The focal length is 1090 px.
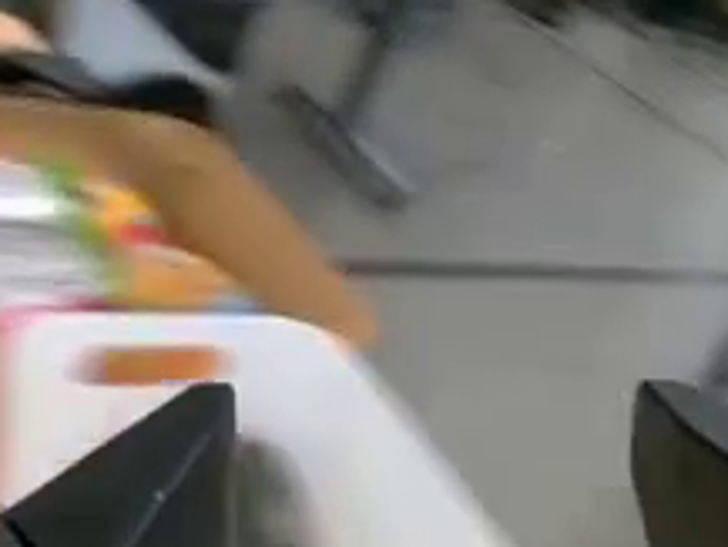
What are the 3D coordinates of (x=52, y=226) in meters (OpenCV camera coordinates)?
(-0.125, -0.019, 0.430)

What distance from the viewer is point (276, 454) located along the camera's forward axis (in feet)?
1.41

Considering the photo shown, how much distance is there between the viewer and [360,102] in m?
3.26

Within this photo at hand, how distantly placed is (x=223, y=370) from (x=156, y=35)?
1.80 metres

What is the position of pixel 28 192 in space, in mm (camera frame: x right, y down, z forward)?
(-138, -33, 440)

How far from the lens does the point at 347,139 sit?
320.9 centimetres

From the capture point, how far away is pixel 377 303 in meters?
2.52

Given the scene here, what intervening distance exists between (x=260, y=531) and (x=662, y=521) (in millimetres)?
314

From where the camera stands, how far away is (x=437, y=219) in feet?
10.08

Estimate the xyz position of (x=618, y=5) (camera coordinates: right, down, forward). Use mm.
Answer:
(1308, -1384, 5583)

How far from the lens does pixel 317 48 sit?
13.040ft

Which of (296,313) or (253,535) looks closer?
(253,535)

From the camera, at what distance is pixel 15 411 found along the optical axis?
34.3 centimetres

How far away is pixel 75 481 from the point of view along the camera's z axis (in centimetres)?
8.1

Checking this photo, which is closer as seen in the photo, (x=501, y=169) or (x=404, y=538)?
(x=404, y=538)

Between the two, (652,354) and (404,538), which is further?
(652,354)

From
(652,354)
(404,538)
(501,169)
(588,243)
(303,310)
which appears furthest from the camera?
(501,169)

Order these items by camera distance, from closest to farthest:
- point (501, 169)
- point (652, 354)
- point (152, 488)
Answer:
point (152, 488)
point (652, 354)
point (501, 169)

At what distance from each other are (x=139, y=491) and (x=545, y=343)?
2664mm

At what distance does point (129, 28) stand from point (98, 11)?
0.248 feet

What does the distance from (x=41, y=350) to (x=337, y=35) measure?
392.5cm

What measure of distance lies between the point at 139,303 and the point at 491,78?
4.30 metres

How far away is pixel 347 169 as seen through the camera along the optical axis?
3.14 meters
